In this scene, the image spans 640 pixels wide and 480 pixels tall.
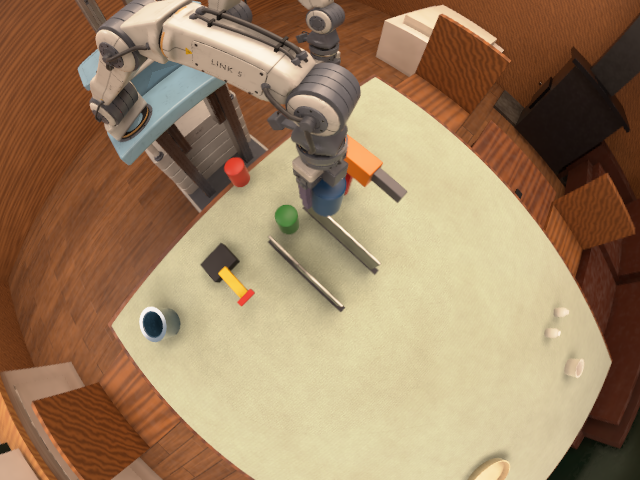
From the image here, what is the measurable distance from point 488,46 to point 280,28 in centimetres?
228.7

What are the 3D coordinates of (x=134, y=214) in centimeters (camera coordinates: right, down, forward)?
(-140.9, -19.4, 151.4)

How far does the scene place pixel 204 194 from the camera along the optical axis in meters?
1.325

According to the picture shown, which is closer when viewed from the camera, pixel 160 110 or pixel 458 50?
pixel 160 110

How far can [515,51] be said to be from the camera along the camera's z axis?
1487 mm

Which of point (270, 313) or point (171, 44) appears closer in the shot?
point (171, 44)

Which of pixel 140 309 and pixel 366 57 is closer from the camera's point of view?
pixel 140 309

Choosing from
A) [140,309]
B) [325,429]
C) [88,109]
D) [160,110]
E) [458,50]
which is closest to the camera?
[160,110]

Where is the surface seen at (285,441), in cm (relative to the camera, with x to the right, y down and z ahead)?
(-10.3, 59.9, 56.3)

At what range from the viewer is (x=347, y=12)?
2.180m

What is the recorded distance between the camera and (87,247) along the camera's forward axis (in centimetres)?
143.9

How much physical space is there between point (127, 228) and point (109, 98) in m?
1.583

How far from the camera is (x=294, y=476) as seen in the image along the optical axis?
529 millimetres

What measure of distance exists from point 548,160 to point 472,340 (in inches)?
94.44

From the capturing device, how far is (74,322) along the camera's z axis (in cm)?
128.7

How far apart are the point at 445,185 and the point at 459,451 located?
95.7 cm

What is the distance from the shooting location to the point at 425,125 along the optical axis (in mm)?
816

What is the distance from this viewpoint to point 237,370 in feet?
2.008

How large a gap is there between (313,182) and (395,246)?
0.436 metres

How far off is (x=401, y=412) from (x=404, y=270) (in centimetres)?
44.0

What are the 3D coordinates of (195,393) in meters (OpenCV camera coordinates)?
(-0.377, 0.465, 0.586)

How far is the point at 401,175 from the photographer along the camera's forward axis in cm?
76.1

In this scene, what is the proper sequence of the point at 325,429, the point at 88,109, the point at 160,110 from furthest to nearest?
the point at 88,109 → the point at 325,429 → the point at 160,110
